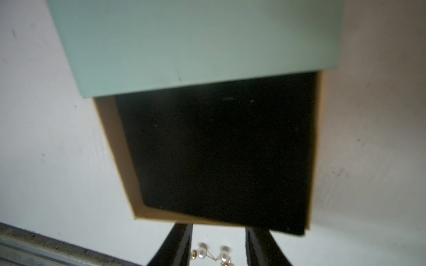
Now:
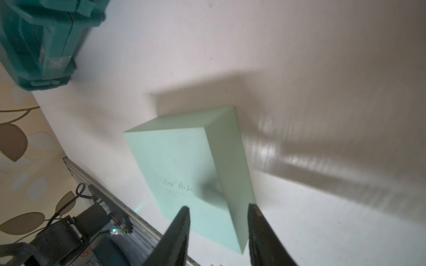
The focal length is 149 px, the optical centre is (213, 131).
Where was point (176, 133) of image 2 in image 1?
out of view
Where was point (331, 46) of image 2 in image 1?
out of view
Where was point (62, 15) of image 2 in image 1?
out of view
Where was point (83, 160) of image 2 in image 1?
out of view
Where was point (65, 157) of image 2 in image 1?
out of view
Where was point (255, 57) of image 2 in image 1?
out of view
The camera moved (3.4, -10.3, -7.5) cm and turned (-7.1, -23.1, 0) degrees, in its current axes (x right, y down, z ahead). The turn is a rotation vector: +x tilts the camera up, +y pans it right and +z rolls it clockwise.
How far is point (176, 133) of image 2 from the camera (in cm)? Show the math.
Same point in image 1: out of view, so can't triangulate
Depth by eye ≈ 8.7 cm
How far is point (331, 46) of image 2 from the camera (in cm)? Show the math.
Same point in image 1: out of view, so can't triangulate
Depth by eye ≈ 6.2 cm
